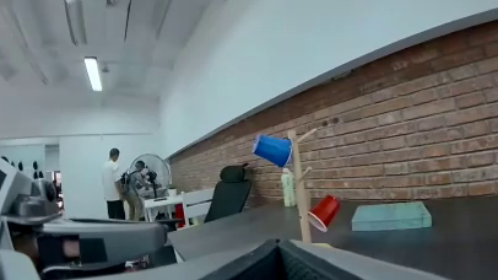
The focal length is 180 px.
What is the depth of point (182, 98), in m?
2.706
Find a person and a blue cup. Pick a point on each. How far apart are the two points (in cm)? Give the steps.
Person: at (112, 179), depth ≈ 256.3 cm
Blue cup: at (274, 150), depth ≈ 41.3 cm
Gap across the image ≈ 292.6 cm
Depth gap = 256.3 - 41.3 = 215.0 cm
Total distance = √(gap across the image² + depth gap²) = √(292.6² + 215.0²) = 363.1 cm
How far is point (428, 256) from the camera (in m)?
0.314
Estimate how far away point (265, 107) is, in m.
1.314
